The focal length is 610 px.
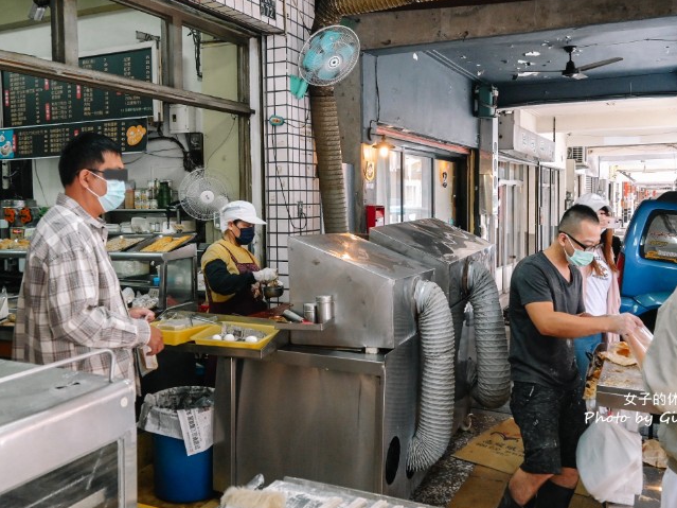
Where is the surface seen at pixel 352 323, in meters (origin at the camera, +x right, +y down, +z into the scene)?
(0.08, 0.42, 3.69)

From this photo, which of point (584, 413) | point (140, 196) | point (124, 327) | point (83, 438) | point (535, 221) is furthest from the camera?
point (535, 221)

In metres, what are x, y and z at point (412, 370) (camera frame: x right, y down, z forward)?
(0.49, 0.77, 4.03)

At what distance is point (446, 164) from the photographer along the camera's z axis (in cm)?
1022

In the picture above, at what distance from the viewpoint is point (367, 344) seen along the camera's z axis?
3.66 metres

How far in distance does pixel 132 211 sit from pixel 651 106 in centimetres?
1222

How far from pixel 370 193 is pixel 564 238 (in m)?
3.61

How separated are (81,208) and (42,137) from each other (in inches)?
203

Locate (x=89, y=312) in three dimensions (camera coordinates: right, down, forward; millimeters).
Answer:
(-1136, 265, 2781)

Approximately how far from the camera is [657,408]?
232 cm

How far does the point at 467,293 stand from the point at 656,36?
194 inches

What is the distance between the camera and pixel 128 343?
290 centimetres

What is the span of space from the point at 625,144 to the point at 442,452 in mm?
16531

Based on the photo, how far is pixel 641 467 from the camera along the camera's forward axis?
2857 mm

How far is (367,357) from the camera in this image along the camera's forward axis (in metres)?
3.54

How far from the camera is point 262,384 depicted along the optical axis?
382 cm

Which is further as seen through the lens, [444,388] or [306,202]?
[306,202]

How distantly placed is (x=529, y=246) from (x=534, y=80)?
5.40 metres

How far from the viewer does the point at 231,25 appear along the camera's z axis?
530 cm

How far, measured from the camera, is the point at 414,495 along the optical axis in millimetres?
4167

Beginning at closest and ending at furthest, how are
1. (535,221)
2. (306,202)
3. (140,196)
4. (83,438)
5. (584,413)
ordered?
(83,438)
(584,413)
(306,202)
(140,196)
(535,221)

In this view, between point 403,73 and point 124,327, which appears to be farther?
point 403,73

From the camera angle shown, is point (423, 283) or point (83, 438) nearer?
point (83, 438)
